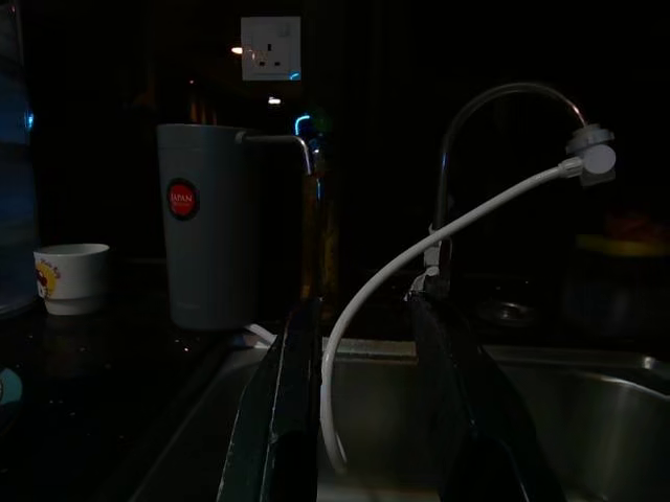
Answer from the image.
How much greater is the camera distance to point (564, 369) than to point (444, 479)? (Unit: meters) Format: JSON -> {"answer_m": 0.386}
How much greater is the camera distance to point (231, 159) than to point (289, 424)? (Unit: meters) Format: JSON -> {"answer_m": 0.390}
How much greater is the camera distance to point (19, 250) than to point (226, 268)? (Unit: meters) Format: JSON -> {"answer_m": 0.085}
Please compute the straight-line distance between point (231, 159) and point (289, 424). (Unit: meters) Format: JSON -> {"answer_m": 0.422}
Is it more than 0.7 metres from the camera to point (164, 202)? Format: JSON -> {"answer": false}
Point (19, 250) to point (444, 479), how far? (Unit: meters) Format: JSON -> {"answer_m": 0.665}
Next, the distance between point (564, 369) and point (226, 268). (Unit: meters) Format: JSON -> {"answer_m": 0.389}
